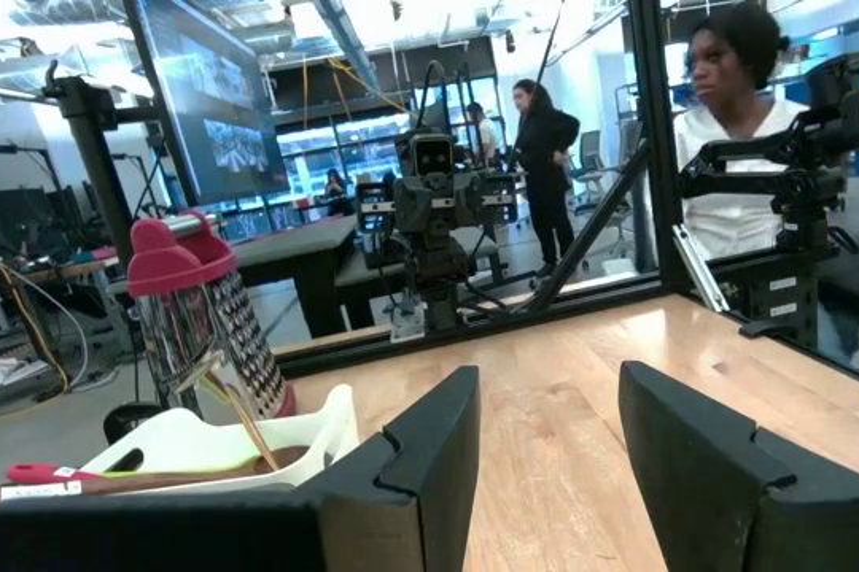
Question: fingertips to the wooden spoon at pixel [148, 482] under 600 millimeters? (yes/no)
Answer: yes

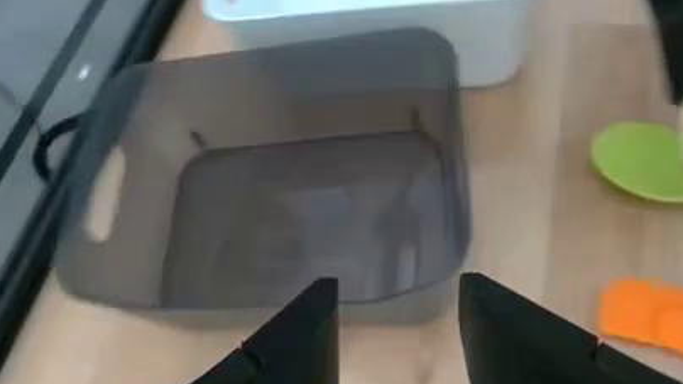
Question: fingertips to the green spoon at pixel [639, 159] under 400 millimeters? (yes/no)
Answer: yes

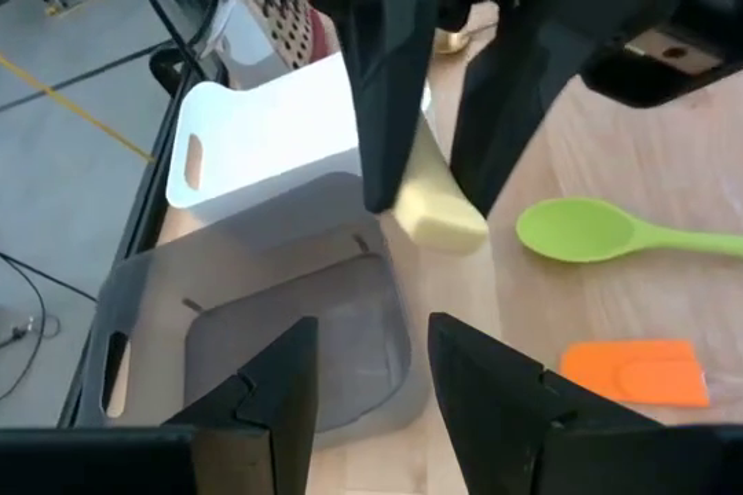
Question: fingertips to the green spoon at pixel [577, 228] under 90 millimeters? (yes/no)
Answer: no

